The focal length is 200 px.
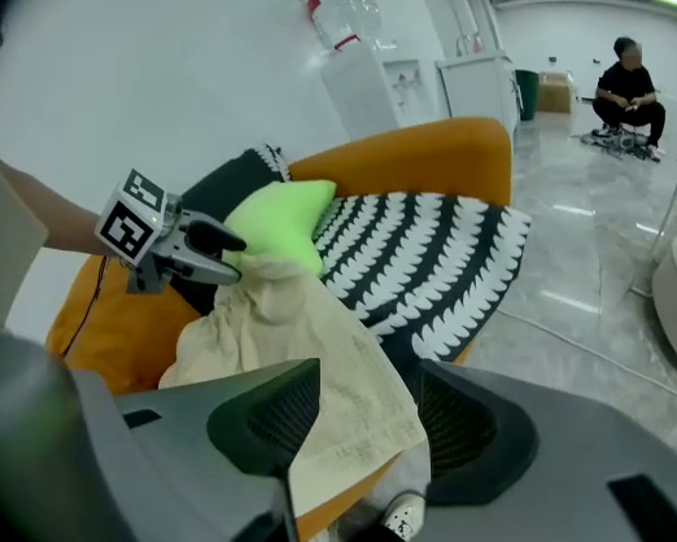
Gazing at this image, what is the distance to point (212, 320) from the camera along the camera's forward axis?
0.356 metres

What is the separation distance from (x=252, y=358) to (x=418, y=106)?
928mm

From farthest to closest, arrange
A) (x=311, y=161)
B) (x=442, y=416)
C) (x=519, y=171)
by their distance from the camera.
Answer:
(x=519, y=171)
(x=311, y=161)
(x=442, y=416)

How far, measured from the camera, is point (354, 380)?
18.5 centimetres

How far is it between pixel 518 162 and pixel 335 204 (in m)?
1.538

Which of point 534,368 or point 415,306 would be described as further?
point 534,368

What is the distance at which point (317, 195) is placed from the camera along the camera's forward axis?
404 millimetres

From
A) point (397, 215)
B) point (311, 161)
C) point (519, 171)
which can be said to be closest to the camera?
point (397, 215)

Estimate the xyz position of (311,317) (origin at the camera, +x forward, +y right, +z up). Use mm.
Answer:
(248, -34, -58)

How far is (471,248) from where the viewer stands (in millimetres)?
239

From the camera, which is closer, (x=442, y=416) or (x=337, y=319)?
(x=442, y=416)

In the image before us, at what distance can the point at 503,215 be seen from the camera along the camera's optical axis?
0.646ft

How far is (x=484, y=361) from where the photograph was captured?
1.369 feet

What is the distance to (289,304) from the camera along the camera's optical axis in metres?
0.288

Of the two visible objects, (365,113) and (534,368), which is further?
(365,113)

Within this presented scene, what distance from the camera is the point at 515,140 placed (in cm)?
121.5

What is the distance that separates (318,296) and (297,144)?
0.659m

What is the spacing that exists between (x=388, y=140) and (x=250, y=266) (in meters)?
0.320

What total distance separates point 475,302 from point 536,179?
1311mm

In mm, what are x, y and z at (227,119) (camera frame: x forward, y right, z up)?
(503, -374, 477)

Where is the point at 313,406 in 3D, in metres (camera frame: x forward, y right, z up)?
(0.091, -0.015, -0.070)

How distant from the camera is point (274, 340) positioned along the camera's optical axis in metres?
0.275

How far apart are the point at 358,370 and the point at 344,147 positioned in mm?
437
